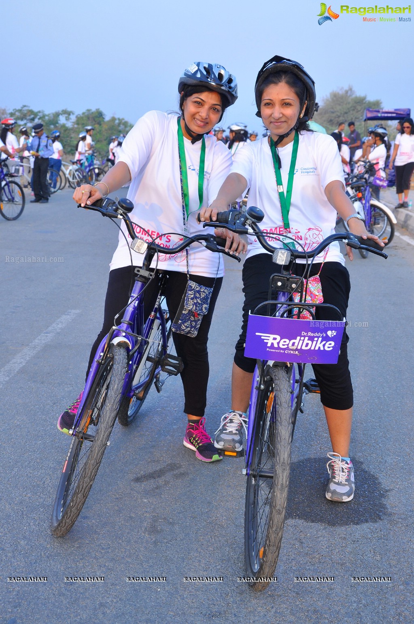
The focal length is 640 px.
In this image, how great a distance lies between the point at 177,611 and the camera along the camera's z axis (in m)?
2.41

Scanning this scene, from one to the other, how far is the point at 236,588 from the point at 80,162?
2144cm

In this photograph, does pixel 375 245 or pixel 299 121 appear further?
pixel 299 121

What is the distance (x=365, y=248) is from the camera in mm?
2617

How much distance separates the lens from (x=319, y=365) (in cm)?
314

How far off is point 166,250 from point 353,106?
6262 centimetres

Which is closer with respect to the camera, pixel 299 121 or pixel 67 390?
pixel 299 121

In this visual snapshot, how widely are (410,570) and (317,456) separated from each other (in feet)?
3.63

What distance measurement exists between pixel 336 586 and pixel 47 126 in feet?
134

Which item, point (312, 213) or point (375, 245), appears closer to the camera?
point (375, 245)

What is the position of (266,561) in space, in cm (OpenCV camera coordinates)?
(23, 96, 247)

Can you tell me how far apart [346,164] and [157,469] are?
493 inches

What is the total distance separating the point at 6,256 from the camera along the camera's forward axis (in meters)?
9.13

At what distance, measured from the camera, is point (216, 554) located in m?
2.78

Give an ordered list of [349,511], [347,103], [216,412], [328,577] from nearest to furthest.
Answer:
[328,577] → [349,511] → [216,412] → [347,103]

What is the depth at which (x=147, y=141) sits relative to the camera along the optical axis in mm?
3279

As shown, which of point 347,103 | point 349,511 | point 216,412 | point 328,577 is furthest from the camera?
point 347,103

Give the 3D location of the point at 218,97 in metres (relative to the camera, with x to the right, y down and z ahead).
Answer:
(0.06, -1.09, 3.26)

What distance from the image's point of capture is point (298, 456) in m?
3.75

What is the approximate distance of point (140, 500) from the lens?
3.16 meters

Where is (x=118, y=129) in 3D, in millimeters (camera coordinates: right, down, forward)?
(-6665, -13757, 48469)

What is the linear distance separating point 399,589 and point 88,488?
1.32 metres

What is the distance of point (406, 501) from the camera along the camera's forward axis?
3.27 m
